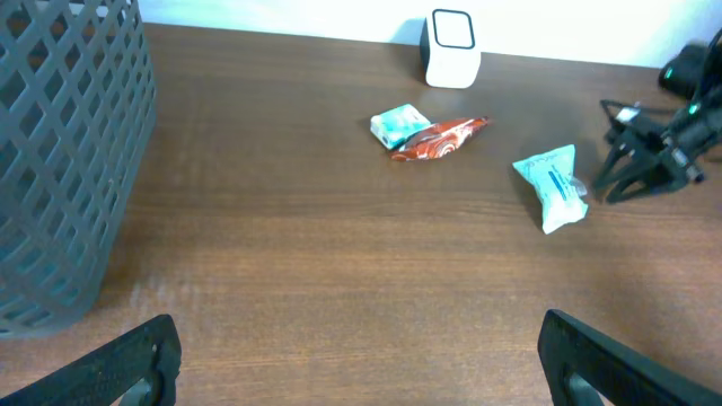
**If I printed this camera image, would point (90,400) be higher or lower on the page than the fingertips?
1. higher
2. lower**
2

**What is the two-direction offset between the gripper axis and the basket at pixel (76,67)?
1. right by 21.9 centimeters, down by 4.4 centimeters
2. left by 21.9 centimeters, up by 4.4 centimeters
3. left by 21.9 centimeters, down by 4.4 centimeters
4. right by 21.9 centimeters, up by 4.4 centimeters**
2

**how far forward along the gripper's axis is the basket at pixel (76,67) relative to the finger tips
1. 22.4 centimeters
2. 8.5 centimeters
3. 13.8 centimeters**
1

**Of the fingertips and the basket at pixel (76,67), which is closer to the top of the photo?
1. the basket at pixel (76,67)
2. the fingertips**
1

